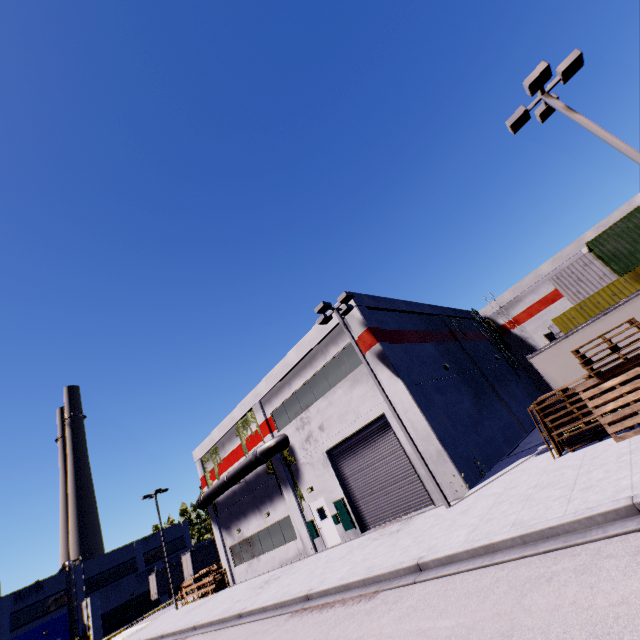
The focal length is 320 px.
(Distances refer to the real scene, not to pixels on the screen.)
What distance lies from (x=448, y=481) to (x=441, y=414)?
129 inches

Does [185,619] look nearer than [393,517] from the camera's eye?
No

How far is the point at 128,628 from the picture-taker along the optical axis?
38750 millimetres

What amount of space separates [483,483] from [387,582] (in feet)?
22.0

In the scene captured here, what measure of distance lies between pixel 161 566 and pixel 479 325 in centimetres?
5597

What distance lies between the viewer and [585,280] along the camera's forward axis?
2159cm

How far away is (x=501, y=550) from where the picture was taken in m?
6.92

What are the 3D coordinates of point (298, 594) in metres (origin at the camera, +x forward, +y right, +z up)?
(11.24, -0.76, -9.64)

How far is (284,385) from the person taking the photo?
71.6 ft

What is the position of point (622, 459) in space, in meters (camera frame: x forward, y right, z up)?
(7.77, 7.35, -3.39)

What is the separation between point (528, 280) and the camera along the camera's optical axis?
30875 mm

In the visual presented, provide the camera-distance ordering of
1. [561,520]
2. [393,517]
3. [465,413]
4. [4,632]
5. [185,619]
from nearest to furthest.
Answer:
[561,520] → [393,517] → [465,413] → [185,619] → [4,632]

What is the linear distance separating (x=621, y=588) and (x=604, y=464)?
4.99m

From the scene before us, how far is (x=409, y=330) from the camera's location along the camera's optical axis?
67.2 feet

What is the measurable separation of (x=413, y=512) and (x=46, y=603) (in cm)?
5975

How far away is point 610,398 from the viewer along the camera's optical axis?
32.0ft

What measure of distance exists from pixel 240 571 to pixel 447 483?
20.0m

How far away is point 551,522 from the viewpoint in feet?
21.0

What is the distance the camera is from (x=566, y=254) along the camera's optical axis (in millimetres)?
28922

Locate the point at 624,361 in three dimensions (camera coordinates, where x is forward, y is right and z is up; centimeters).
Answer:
(997, 949, -129)

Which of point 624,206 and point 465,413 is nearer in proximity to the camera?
point 465,413

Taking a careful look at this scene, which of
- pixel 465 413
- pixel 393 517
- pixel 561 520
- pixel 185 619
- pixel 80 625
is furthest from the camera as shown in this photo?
pixel 80 625
